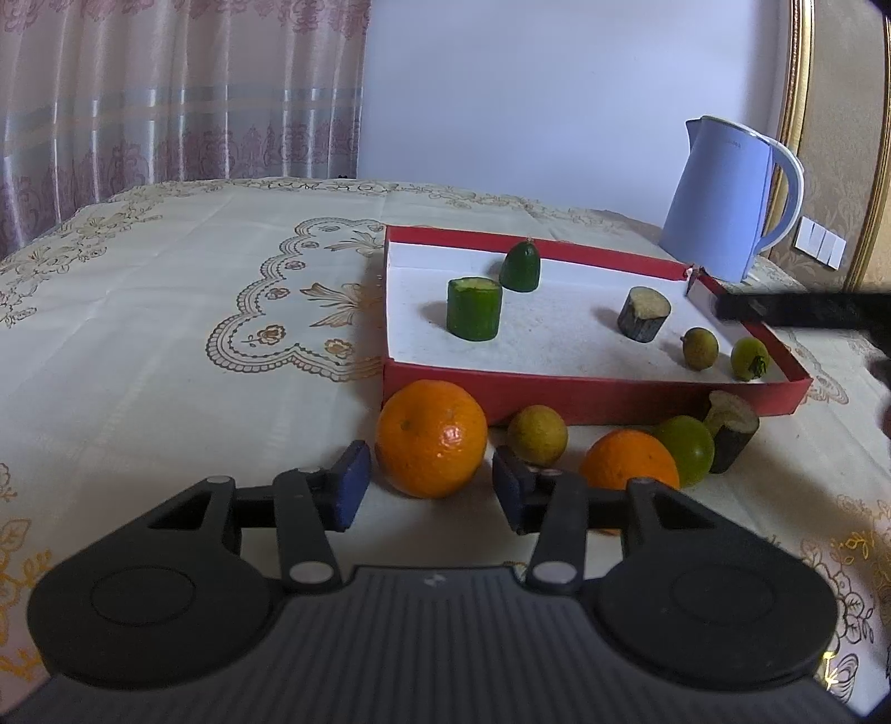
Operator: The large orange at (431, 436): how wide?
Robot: 3.8 centimeters
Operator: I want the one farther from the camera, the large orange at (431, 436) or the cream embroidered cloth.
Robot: the cream embroidered cloth
